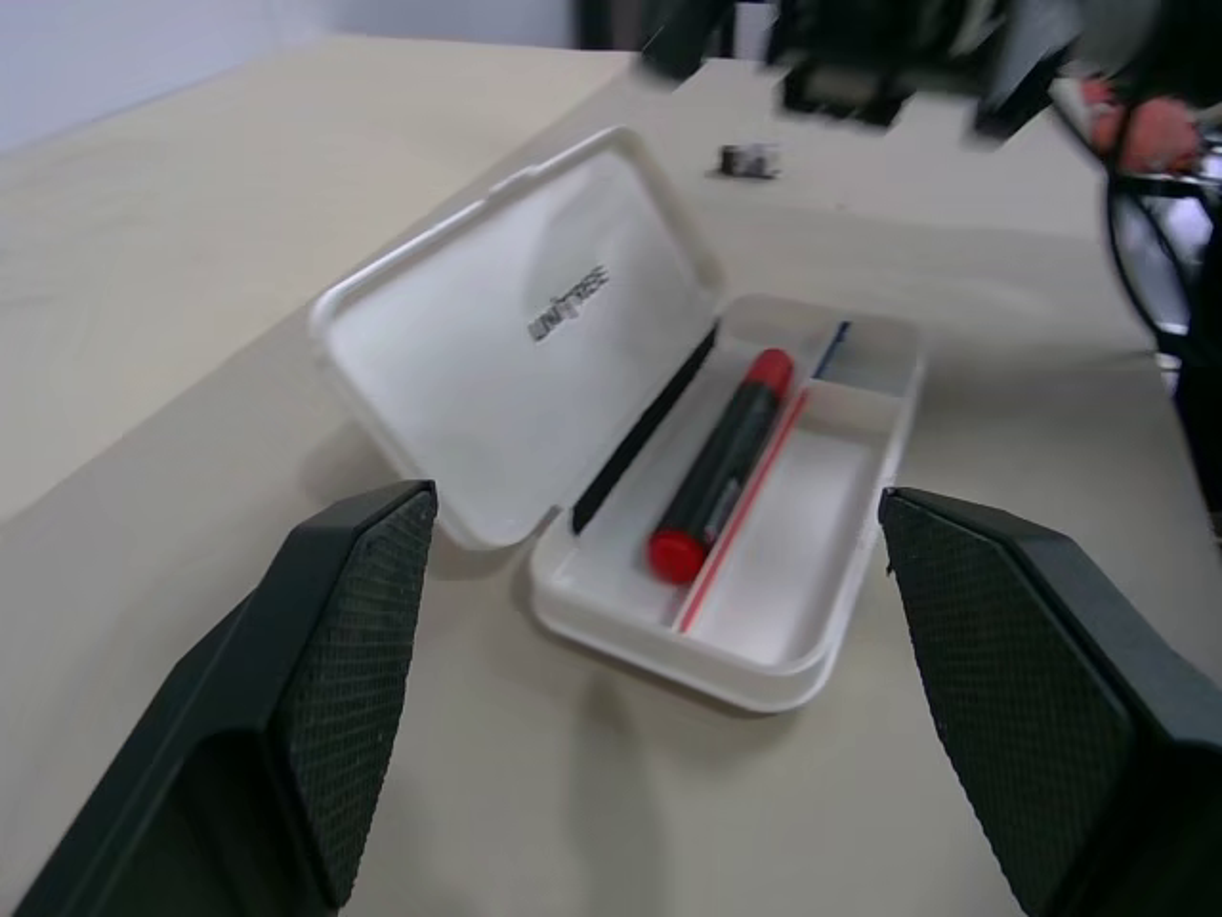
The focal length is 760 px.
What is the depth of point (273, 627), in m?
0.07
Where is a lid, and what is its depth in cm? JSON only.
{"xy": [499, 348], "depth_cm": 23.8}
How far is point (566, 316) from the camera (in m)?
0.27
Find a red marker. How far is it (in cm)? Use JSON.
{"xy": [684, 535], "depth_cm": 21.9}
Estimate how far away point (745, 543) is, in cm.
23.9
